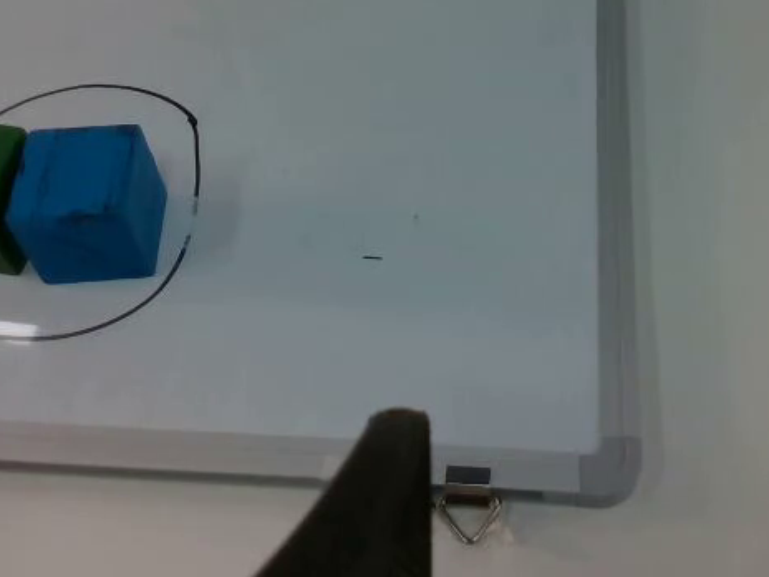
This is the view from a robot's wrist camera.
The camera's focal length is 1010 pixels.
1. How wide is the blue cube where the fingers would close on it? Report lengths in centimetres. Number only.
7.1
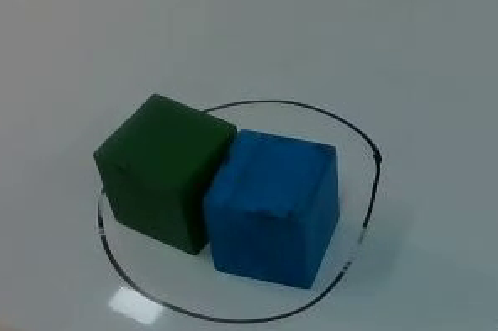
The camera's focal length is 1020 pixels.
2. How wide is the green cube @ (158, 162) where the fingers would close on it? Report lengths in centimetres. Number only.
5.5
